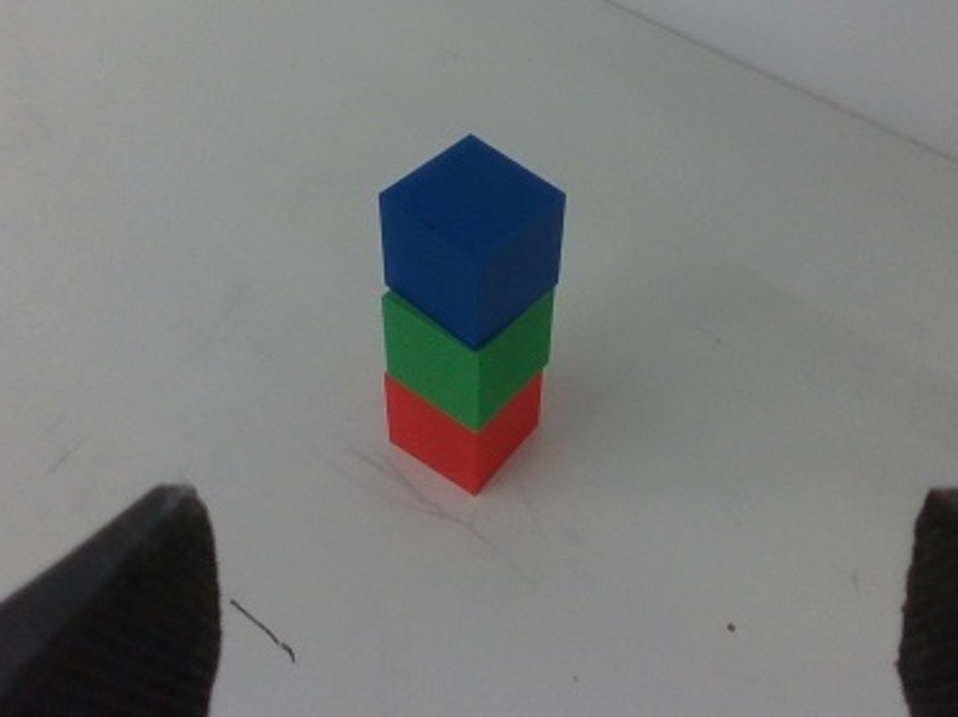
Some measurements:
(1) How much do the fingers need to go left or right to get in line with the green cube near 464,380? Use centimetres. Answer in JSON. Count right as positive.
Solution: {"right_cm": -2.5}
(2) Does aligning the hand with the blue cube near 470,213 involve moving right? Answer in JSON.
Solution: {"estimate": false}
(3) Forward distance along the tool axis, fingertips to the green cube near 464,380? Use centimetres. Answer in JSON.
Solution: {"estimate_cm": 30.9}
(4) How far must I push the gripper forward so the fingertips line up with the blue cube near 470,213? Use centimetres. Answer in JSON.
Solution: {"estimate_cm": 29.2}
